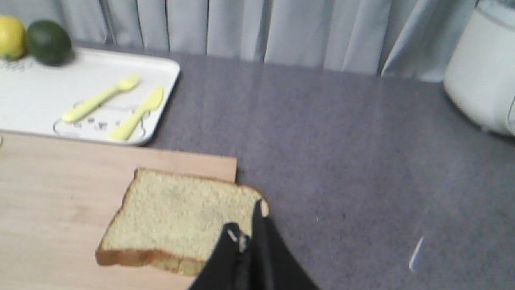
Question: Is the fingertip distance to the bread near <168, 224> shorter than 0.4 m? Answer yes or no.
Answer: Yes.

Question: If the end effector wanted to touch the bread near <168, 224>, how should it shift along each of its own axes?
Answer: Left: 0.070 m / down: 0.133 m / forward: 0.226 m.

